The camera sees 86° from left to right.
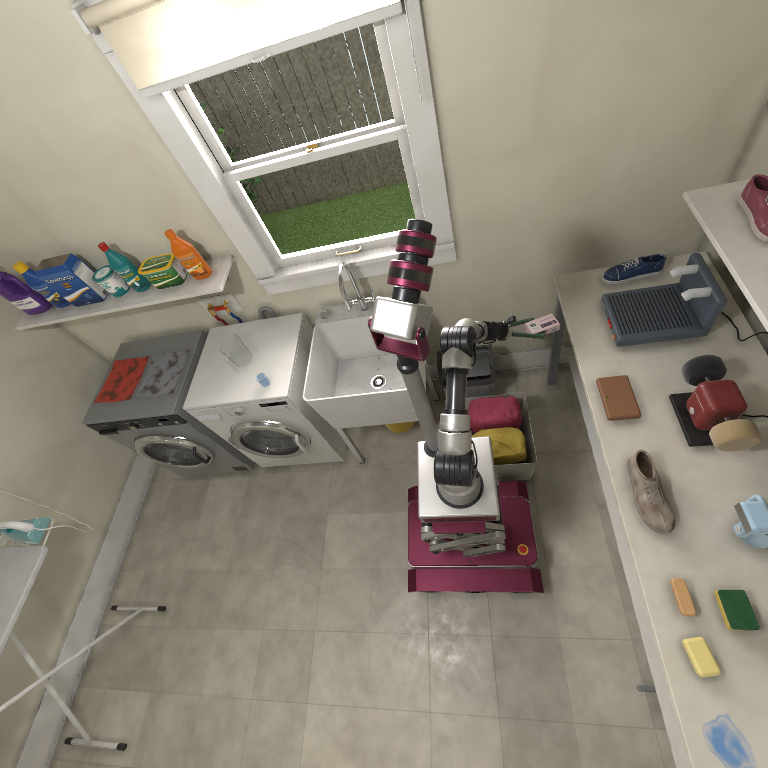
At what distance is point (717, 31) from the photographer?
48.75 inches

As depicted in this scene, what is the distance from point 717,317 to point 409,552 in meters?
1.605

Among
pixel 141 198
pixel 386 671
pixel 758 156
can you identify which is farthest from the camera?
pixel 386 671

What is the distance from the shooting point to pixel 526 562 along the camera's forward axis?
1.856 metres

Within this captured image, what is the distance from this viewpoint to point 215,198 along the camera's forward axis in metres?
1.735

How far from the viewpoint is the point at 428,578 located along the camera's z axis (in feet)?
6.500

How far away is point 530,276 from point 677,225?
24.80 inches

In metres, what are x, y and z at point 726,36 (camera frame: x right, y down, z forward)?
(1.046, -1.061, 1.247)

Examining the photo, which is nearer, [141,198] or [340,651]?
[141,198]

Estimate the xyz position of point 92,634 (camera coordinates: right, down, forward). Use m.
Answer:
(-1.754, 1.507, 2.458)

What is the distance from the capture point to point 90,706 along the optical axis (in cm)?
226.2

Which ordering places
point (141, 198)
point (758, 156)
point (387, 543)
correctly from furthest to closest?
point (387, 543) → point (141, 198) → point (758, 156)

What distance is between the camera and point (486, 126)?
4.863 ft

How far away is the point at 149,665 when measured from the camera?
2.298m

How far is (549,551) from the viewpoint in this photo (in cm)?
209.1

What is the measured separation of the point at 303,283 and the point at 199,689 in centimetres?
221.5

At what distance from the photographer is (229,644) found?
2.249m

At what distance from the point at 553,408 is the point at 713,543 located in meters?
1.330

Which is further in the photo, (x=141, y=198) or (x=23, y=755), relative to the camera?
(x=23, y=755)

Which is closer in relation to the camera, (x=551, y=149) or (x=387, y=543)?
(x=551, y=149)

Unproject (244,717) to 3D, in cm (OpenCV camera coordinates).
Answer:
(-69.8, 166.9, 204.4)

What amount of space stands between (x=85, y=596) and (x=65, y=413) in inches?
43.39

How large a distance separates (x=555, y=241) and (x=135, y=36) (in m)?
1.728
